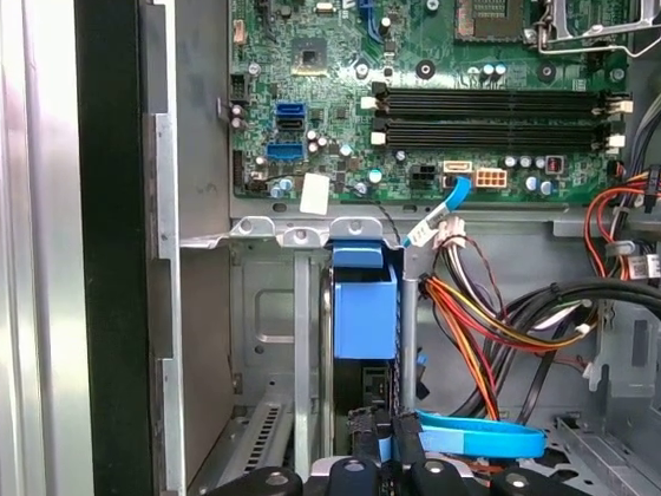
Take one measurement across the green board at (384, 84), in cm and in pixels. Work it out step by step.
Physical span ≈ 23.7 cm
Edges: (245, 83), (624, 86)
Apparent span = sqrt((624 - 245)^2 + (86 - 83)^2) = 379 px
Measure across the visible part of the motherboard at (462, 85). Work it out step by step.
Physical span ≈ 24.7 cm
Edges: (230, 85), (626, 85)
Apparent span = 626 - 230 = 396 px
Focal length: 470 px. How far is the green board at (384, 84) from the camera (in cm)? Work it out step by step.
Depth = focal length * physical span / apparent span = 470 * 23.7 / 379 = 29.4 cm
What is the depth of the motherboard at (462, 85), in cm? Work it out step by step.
Depth = focal length * physical span / apparent span = 470 * 24.7 / 396 = 29.3 cm
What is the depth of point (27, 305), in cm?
31.8
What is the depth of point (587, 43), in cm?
28.3
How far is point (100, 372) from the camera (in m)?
0.143
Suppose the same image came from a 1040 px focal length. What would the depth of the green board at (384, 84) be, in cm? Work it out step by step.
Depth = focal length * physical span / apparent span = 1040 * 23.7 / 379 = 65.0 cm
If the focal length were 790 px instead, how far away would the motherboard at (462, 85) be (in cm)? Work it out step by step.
Depth = focal length * physical span / apparent span = 790 * 24.7 / 396 = 49.3 cm
